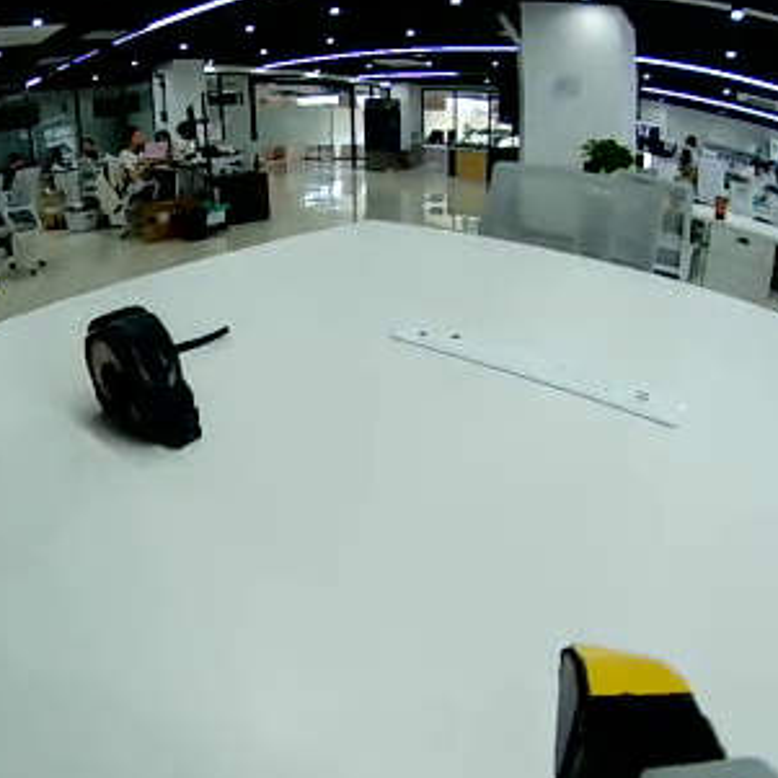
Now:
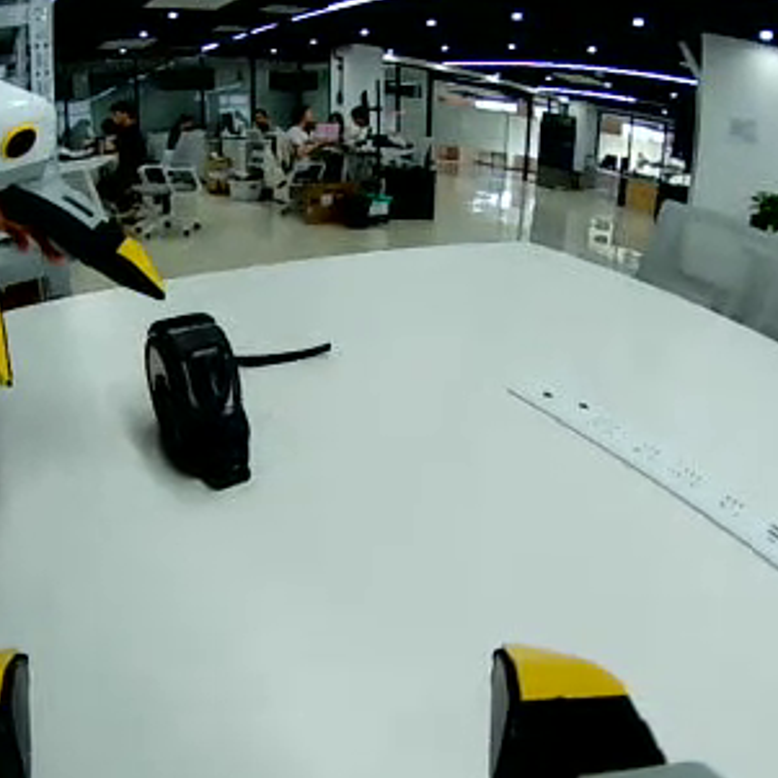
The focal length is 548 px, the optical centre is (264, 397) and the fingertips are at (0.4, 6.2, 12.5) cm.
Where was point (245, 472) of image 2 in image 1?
[197, 430]
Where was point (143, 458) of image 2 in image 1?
[98, 439]
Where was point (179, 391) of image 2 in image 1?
[131, 371]
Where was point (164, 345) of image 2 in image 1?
[108, 336]
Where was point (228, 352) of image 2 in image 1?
[165, 333]
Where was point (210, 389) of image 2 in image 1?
[160, 363]
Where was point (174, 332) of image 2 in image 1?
[115, 323]
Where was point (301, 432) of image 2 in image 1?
[227, 400]
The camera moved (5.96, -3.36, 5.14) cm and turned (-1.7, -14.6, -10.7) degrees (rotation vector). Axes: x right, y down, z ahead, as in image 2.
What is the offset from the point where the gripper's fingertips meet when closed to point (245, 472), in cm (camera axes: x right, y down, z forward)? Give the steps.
Match in image 1: (197, 430)
Lens distortion: small
With the camera's turn undone = (197, 430) rotated by (1.7, 14.6, 10.7) degrees = (333, 414)
Disparity in x = 333 − 245 = 88 px
Pixels from centre = 333 − 264 = 69 px
Depth = (focal length × move right − pixels from centre × move ahead) / disparity = (548 × 5.96 − 69 × 5.14) / 88 = (3266.08 − 354.66) / 88 = 2911.42 / 88 = 33.1 cm
Right of the camera = (x − centre x) × depth / focal length = (245 − 264) × 33.1 / 548 = -1.1 cm
Down from the camera = (y − centre y) × depth / focal length = (472 − 397) × 33.1 / 548 = 4.5 cm
From the fingertips = (right, down, depth) − fingertips = (-1.1, 4.5, 33.1) − (0.4, 6.2, 12.5) = (-1.5, -1.7, 20.6) cm
Would closing now pinch that exact spot? no
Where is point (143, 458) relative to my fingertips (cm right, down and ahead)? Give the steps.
Match in image 1: (98, 439)
Lens distortion: small
With the camera's turn undone = (98, 439) rotated by (1.7, 14.6, 10.7) degrees = (239, 404)
Disparity in x = 239 − 143 = 96 px
Pixels from centre = 239 − 264 = -25 px
Depth = (focal length × move right − pixels from centre × move ahead) / disparity = (548 × 5.96 − (-25) × 5.14) / 96 = (3266.08 − (-128.5)) / 96 = 3394.58 / 96 = 35.4 cm
Right of the camera ≈ -8.0 cm
Down from the camera ≈ 4.1 cm
From the fingertips = (right, down, depth) − fingertips = (-8.0, 4.1, 35.4) − (0.4, 6.2, 12.5) = (-8.4, -2.1, 22.9) cm
Would closing now pinch that exact spot? no
